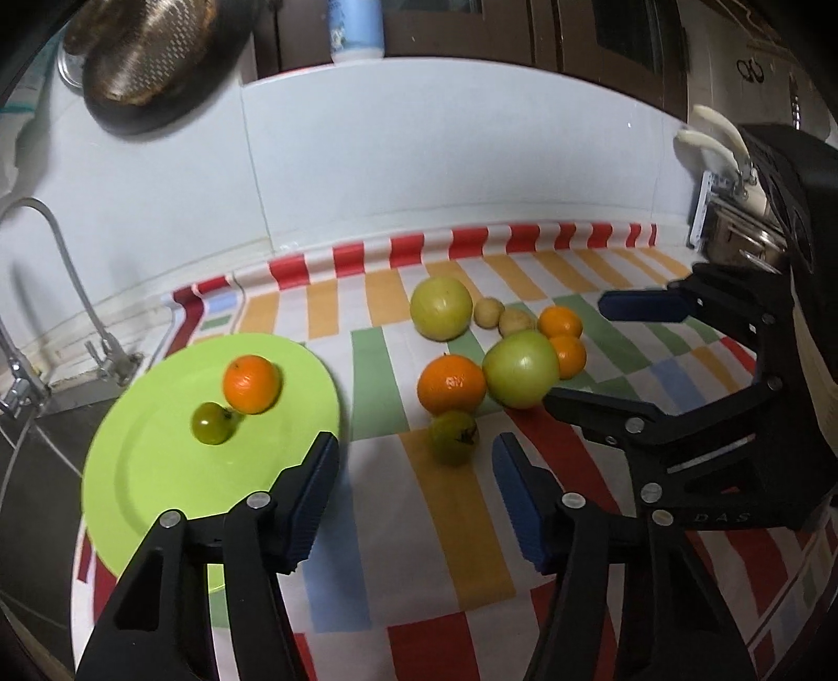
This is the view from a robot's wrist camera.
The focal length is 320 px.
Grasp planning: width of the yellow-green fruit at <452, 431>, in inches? 1.0
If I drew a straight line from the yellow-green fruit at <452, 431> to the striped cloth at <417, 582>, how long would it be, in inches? 3.1
